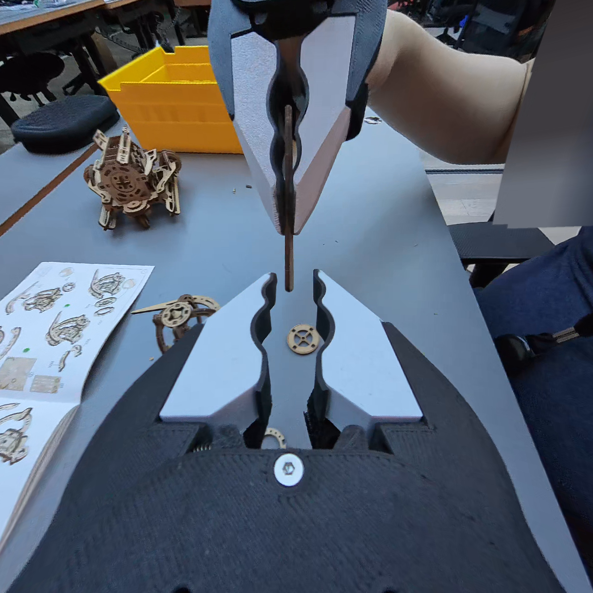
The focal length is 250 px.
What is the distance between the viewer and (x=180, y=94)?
36.2 centimetres

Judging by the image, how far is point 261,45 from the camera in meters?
0.13

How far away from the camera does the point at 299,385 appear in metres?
0.21

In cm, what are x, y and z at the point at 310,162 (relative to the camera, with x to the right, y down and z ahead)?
(0.7, -6.6, 12.3)

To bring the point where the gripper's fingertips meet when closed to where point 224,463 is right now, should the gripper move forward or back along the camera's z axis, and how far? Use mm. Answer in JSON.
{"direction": "back", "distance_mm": 102}

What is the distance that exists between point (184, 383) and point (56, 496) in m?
0.20

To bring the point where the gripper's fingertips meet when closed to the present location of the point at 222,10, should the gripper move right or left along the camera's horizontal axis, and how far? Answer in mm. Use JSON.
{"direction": "left", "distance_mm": 39}

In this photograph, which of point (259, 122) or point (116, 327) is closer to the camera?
point (259, 122)

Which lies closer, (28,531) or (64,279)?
(28,531)

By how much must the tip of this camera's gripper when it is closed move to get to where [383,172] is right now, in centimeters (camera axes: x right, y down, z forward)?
(13.8, -18.1, 24.0)

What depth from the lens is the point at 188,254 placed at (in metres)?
0.30

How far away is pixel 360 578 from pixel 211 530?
0.03 m

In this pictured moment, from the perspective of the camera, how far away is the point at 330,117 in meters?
0.12

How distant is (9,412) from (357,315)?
0.28 m

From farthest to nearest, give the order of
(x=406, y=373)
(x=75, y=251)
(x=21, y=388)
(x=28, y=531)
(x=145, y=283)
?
(x=75, y=251)
(x=145, y=283)
(x=21, y=388)
(x=28, y=531)
(x=406, y=373)

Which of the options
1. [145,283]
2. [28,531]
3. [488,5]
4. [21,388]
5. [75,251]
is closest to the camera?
[28,531]

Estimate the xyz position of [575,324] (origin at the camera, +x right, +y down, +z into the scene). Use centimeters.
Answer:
(22.8, 2.3, 20.3)

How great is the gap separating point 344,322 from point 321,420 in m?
0.13

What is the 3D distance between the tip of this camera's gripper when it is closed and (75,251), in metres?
0.32

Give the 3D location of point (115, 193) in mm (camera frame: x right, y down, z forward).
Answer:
(-217, -124, 299)

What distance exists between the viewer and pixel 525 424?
187 millimetres

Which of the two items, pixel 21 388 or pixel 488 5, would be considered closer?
pixel 21 388

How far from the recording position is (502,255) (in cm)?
41.3

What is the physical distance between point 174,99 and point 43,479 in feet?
1.53

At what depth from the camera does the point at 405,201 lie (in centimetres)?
34.8

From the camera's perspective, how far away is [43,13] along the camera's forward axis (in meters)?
1.50

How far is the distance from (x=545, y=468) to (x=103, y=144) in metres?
0.56
